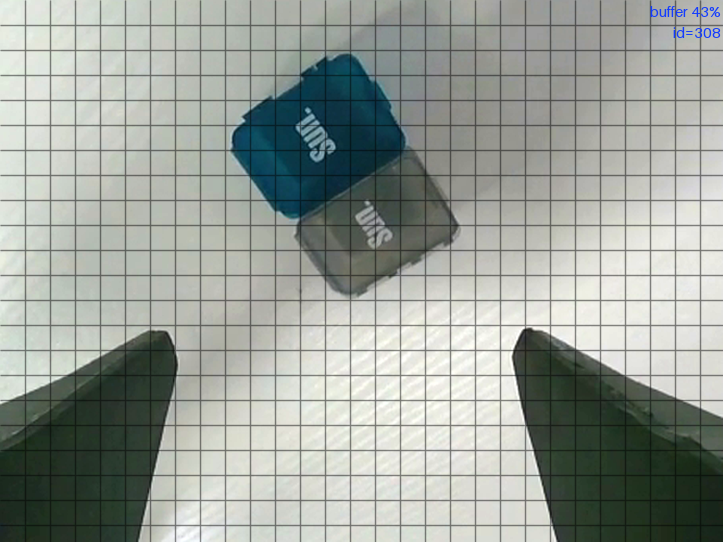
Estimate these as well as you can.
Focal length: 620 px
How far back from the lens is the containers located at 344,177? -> roughly 155 mm
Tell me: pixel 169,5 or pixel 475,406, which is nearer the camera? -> pixel 169,5
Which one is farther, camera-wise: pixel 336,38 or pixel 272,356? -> pixel 272,356
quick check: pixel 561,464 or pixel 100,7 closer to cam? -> pixel 561,464
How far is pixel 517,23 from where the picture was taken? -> roughly 164 mm
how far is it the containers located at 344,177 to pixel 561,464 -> roughly 82 mm
